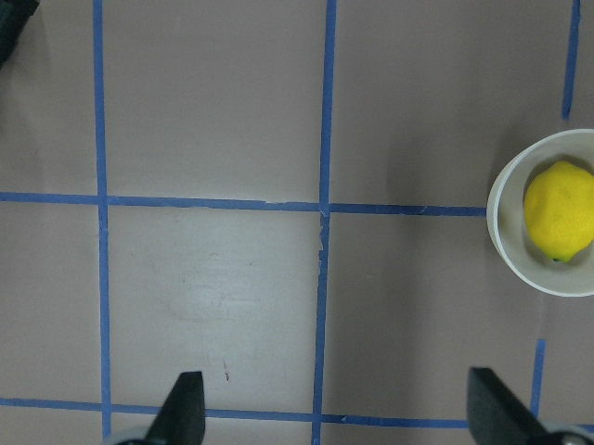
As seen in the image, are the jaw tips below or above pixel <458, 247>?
below
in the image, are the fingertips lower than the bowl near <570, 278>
yes
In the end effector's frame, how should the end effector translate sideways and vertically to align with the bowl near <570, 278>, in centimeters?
24.8 right, then 2.4 down
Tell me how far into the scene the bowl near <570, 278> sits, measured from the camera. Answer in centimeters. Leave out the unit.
41.7
